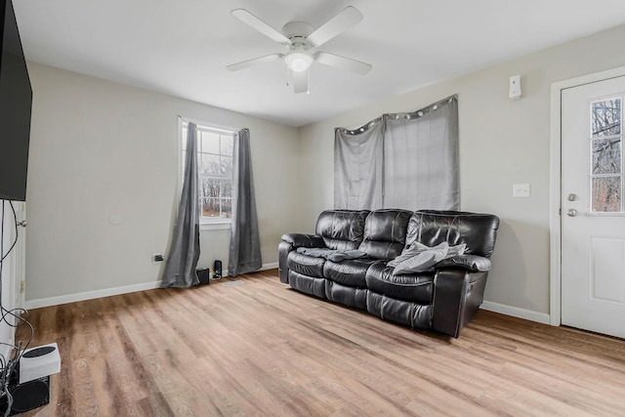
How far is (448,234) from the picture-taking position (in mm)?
2967

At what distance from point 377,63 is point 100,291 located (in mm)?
3924

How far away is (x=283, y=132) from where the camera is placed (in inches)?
210

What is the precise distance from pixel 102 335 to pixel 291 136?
399 centimetres

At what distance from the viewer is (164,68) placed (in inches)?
127

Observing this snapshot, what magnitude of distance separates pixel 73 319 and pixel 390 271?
2898 mm

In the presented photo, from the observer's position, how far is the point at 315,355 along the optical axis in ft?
6.93

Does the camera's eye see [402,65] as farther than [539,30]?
Yes

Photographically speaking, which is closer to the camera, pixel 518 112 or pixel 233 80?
pixel 518 112

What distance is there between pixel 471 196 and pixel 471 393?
6.87 feet

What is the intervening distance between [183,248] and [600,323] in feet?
14.3

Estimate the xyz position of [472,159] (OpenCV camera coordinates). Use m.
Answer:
(1.69, -0.52, 3.24)

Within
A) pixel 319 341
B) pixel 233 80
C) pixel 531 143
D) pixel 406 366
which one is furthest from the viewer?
pixel 233 80

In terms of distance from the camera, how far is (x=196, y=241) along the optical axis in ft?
13.6

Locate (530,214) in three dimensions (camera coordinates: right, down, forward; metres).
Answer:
(2.02, 0.05, 2.83)

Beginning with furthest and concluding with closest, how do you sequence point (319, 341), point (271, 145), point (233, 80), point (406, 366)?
point (271, 145) > point (233, 80) > point (319, 341) > point (406, 366)

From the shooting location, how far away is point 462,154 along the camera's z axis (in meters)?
3.31

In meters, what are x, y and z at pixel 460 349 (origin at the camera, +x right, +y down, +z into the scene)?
(1.07, 1.01, 2.21)

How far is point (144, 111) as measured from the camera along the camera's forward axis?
3.81 meters

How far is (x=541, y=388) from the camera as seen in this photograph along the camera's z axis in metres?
1.73

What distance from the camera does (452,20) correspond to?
237cm

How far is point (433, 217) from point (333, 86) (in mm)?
1913
